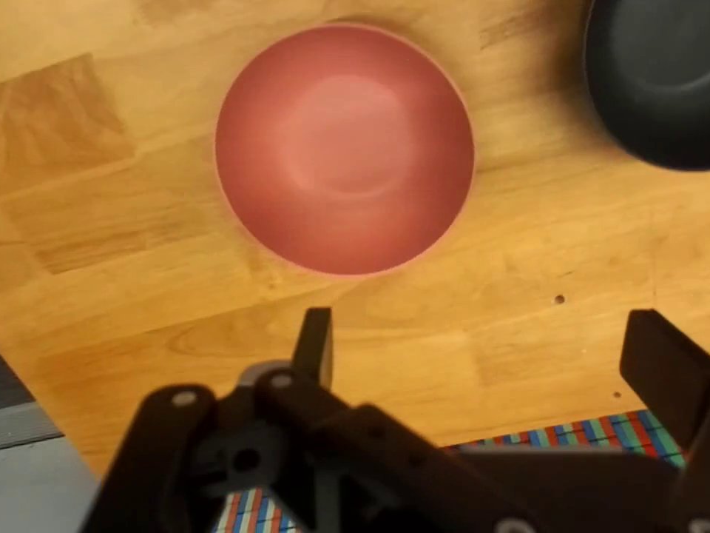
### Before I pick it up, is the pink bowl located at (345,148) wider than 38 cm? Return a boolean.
false

